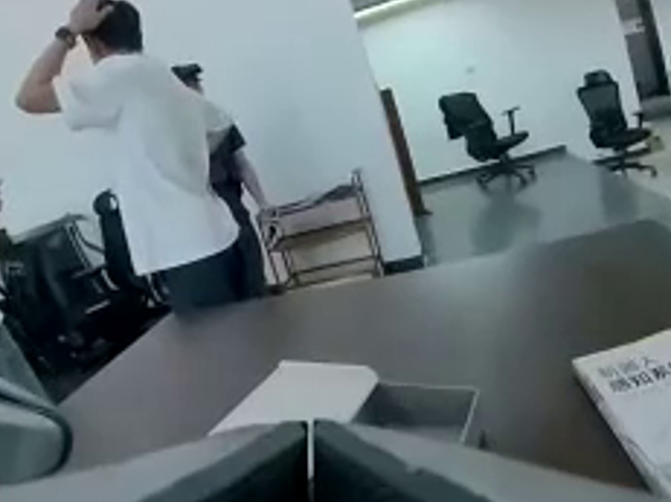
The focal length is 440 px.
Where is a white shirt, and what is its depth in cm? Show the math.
Pixel: (158, 126)
Endpoints: (112, 57), (208, 256)
Apparent span = √((208 − 112)² + (256 − 57)²) = 221 px
Actual span ≈ 64.7 cm
Distance from the camera = focal length × actual span / apparent span = 440 × 64.7 / 221 = 128.8 cm
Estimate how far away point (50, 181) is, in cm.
335.2
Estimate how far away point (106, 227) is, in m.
2.872
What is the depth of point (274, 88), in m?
2.786
